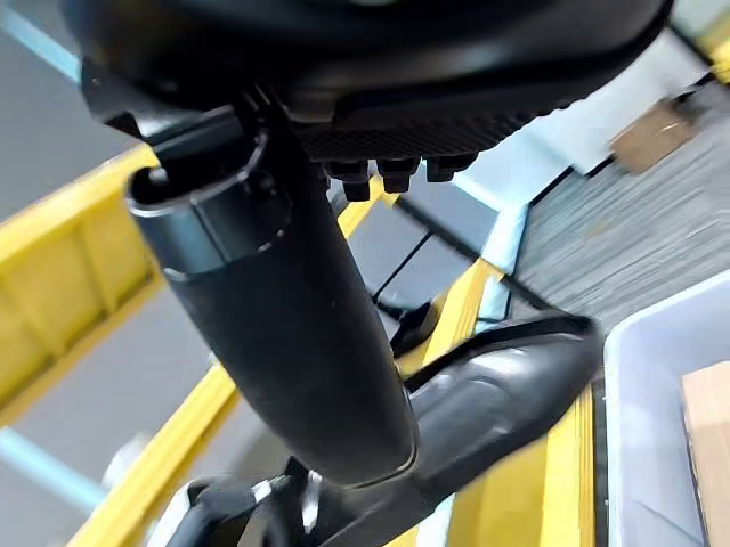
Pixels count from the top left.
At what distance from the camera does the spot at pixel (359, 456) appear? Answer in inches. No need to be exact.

4

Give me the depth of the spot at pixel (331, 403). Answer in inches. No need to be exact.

3

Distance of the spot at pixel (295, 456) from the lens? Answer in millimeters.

91

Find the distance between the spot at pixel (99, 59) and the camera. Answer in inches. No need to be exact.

2

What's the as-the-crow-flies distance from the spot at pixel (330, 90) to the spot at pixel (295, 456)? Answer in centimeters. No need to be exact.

9

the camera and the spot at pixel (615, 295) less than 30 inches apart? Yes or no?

no

